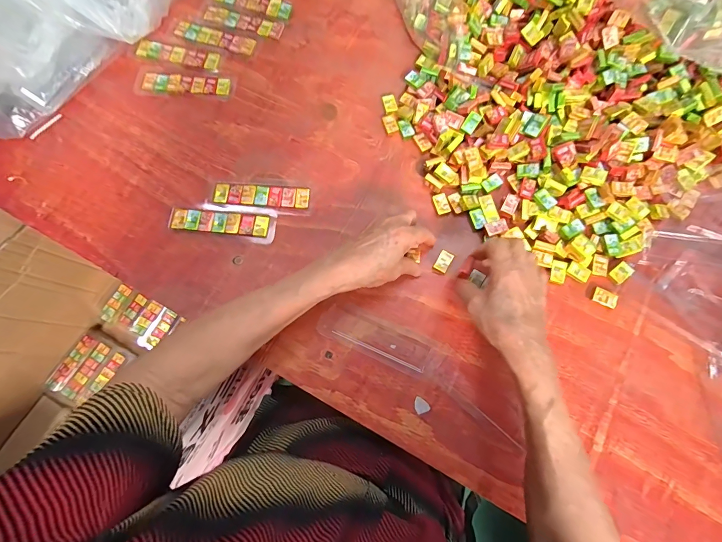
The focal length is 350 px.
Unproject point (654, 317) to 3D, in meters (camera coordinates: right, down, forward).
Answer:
(0.339, 0.054, 0.399)

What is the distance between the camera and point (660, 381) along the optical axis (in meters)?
0.39

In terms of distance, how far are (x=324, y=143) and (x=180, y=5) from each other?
1.065 ft

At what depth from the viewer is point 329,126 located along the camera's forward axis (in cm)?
46.9

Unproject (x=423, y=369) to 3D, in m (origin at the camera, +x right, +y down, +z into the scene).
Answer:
(0.070, 0.111, 0.390)

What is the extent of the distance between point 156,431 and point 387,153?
0.39m

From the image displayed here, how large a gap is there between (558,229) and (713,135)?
21.8cm

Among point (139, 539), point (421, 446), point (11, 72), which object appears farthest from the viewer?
point (11, 72)

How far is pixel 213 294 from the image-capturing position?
0.42 meters

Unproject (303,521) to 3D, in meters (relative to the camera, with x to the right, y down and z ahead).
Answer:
(-0.044, 0.189, 0.261)

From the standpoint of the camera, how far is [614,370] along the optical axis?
15.26 inches

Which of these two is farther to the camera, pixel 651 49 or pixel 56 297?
pixel 56 297

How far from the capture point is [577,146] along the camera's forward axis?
42.0 centimetres

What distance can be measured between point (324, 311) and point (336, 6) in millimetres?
457

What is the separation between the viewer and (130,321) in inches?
28.72

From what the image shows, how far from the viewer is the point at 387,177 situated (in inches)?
17.70

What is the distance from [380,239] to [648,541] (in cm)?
41.3

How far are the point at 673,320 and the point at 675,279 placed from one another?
0.05 metres

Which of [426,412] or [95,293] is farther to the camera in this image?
[95,293]

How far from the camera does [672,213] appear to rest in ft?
1.40

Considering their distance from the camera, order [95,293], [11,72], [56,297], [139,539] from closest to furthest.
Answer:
[139,539], [11,72], [56,297], [95,293]

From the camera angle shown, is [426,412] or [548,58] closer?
[426,412]

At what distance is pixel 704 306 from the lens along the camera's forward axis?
39.2 centimetres
